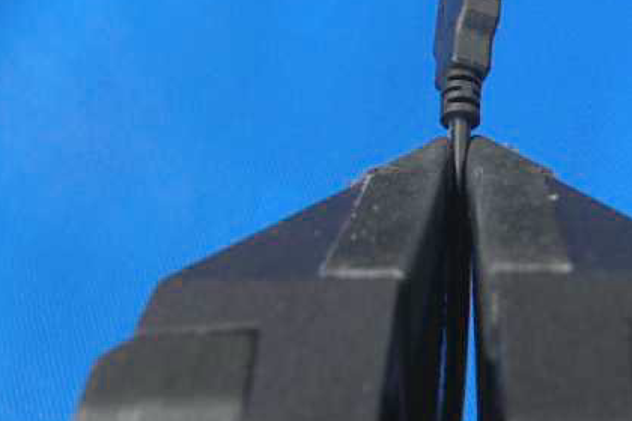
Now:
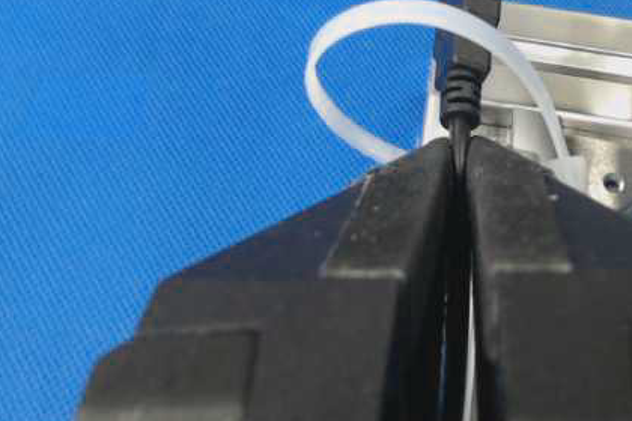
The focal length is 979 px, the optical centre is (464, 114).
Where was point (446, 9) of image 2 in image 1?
moved
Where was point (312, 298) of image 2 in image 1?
on the gripper
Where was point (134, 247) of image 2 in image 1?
out of view
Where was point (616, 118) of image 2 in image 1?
out of view
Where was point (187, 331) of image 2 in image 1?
on the gripper
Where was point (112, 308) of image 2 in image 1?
out of view
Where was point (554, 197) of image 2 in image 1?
on the gripper
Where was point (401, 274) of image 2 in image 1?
on the gripper
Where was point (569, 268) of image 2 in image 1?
on the gripper
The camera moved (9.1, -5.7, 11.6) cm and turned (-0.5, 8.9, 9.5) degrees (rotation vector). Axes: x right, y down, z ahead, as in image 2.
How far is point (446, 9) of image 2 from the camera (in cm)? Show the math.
Same point in image 1: it moved, so can't triangulate
Depth by eye: about 14.9 cm
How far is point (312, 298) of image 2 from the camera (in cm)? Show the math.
Same point in image 1: it moves with the camera, so can't triangulate
Depth by eye: about 8.8 cm
